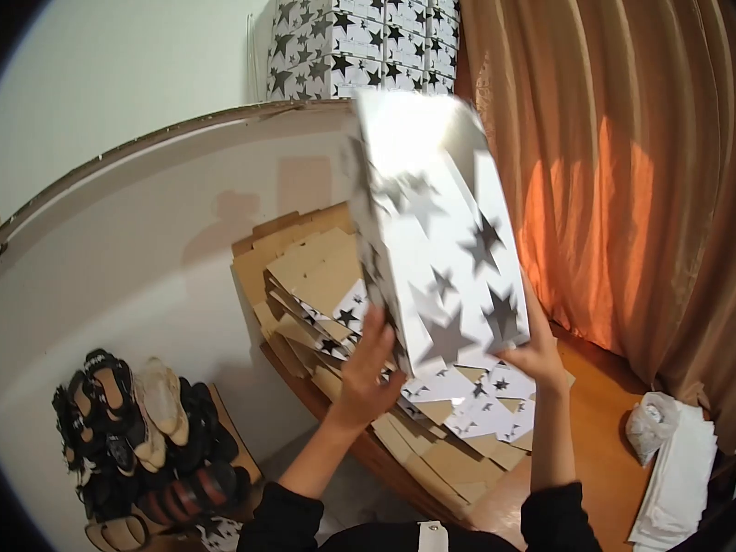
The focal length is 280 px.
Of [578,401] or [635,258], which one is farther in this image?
[578,401]

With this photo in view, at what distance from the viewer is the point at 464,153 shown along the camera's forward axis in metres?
0.264

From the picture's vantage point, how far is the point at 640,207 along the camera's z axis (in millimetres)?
437

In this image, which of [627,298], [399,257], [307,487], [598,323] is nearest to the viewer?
[399,257]

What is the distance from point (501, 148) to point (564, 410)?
2.271ft

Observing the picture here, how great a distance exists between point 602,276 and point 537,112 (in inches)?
20.31

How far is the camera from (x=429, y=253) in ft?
0.788

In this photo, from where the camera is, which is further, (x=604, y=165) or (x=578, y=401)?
(x=578, y=401)

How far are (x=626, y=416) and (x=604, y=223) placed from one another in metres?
0.574

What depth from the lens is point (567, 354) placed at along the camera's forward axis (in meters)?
0.721

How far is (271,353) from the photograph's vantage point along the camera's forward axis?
0.814 meters

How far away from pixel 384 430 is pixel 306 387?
0.279m

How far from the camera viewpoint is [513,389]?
2.011 feet

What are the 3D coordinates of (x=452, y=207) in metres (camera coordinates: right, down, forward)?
(0.078, -0.064, 0.252)

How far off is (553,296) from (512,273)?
770 mm

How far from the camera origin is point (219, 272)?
0.738 m

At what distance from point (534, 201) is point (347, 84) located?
639mm

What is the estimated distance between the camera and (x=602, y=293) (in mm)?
638

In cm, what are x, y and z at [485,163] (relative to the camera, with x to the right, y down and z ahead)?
(12.4, -12.2, 26.8)

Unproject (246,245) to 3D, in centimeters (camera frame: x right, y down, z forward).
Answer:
(-35.7, -8.9, 77.4)

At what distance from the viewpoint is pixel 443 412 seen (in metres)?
0.563

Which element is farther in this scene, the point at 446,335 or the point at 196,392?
the point at 196,392

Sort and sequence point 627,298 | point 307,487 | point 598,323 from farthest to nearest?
point 598,323 → point 627,298 → point 307,487
